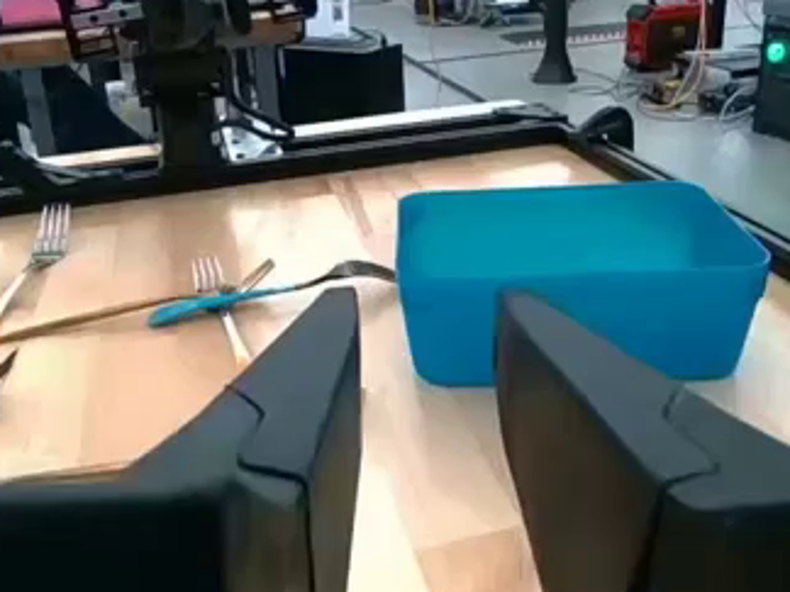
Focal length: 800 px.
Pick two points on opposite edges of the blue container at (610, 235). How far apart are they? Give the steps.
Real size ≈ 17.6 cm
Opposite edges: (401, 287), (766, 279)
Size in the image = √((766 − 401)² + (287 − 279)²) = 365 px
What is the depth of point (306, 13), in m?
0.63
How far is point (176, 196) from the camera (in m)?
0.74
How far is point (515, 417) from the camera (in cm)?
9.6
